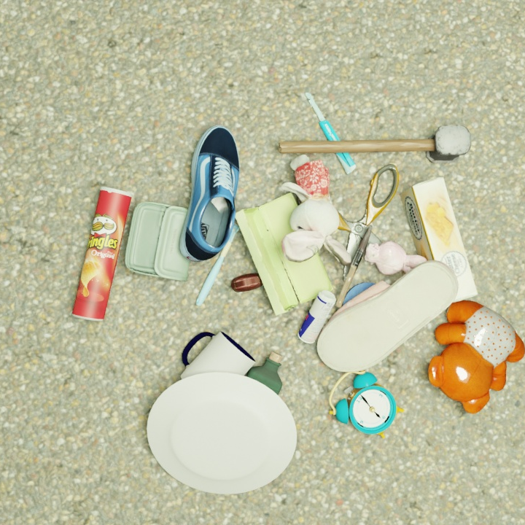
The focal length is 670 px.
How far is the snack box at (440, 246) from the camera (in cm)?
115.1
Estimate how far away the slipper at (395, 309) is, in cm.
112.2
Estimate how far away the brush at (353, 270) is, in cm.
114.1
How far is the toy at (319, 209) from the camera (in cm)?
110.8
